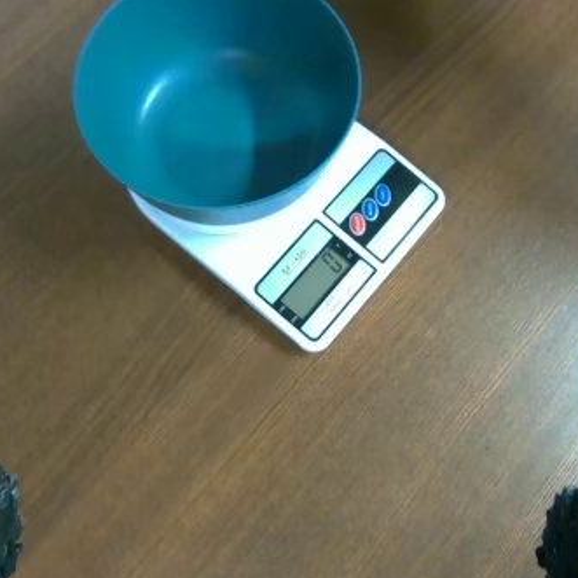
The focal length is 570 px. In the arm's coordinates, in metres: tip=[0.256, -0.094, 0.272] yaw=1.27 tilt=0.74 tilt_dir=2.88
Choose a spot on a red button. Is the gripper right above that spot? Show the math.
Red button: at (357, 224)
Spot straight below the gripper: (301, 490)
Offset right in the image ~ 0.038 m
Offset up in the image ~ 0.178 m
Image right, in the arm's axes = (cos(yaw), sin(yaw)) = (cos(1.27), sin(1.27)) = (0.296, 0.955)
Image up, in the arm's axes = (-sin(yaw), cos(yaw)) = (-0.955, 0.296)
Move = offset right * image right + offset up * image up = 0.038 * (0.296, 0.955) + 0.178 * (-0.955, 0.296) = (-0.159, 0.089) m
Target = tip + move = (0.256, -0.094) + (-0.159, 0.089) = (0.097, -0.005) m
Distance to move = sqrt((-0.159)**2 + 0.089**2) = 0.182 m
Lined up (within 0.02 m)? 0.182 >= 0.02, so no
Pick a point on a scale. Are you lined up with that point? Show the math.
Scale: at (308, 261)
Spot straight below the gripper: (301, 490)
Offset right in the image ~ 0.003 m
Offset up in the image ~ 0.151 m
Image right, in the arm's axes = (cos(yaw), sin(yaw)) = (cos(1.27), sin(1.27)) = (0.296, 0.955)
Image up, in the arm's axes = (-sin(yaw), cos(yaw)) = (-0.955, 0.296)
Move = offset right * image right + offset up * image up = 0.003 * (0.296, 0.955) + 0.151 * (-0.955, 0.296) = (-0.143, 0.048) m
Target = tip + move = (0.256, -0.094) + (-0.143, 0.048) = (0.113, -0.046) m
Distance to move = sqrt((-0.143)**2 + 0.048**2) = 0.151 m
Lined up (within 0.02 m)? 0.151 >= 0.02, so no
